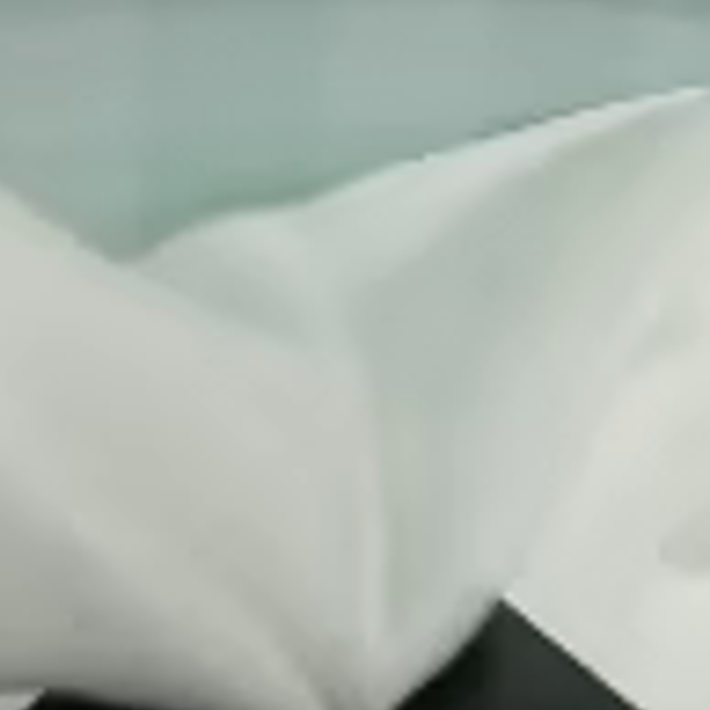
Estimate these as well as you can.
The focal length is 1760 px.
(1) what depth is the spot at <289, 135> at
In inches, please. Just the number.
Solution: 11.9
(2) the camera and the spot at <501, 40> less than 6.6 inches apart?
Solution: No
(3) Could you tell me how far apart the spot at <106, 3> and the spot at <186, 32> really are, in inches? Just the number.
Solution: 0.6
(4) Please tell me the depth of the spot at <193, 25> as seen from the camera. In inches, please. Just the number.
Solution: 11.3
